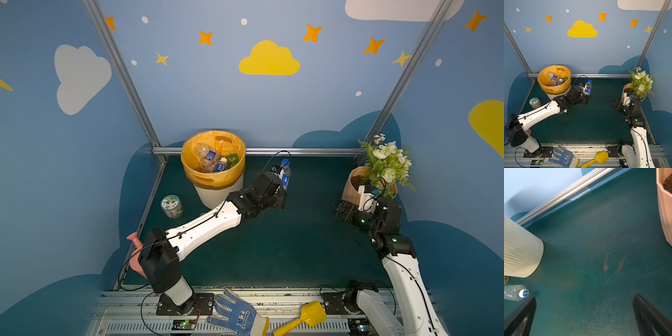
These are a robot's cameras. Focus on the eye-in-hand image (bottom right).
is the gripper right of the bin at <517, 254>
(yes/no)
Yes.

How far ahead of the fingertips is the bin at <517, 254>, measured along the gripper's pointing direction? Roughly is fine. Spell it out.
Thirty centimetres.

